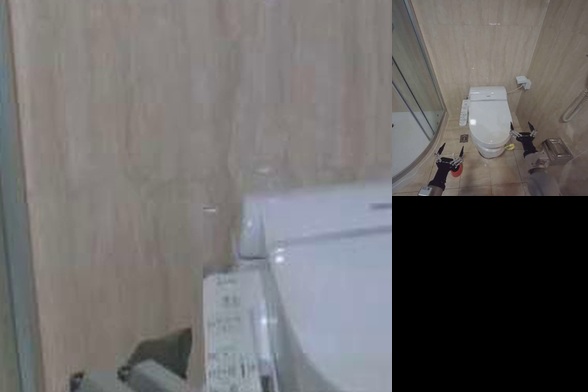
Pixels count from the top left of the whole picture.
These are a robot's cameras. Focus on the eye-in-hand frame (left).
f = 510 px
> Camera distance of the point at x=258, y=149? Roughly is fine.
98 centimetres
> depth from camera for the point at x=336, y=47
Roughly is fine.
95 centimetres
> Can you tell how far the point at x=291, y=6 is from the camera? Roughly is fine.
93 centimetres
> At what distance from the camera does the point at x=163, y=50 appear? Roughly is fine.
95 centimetres
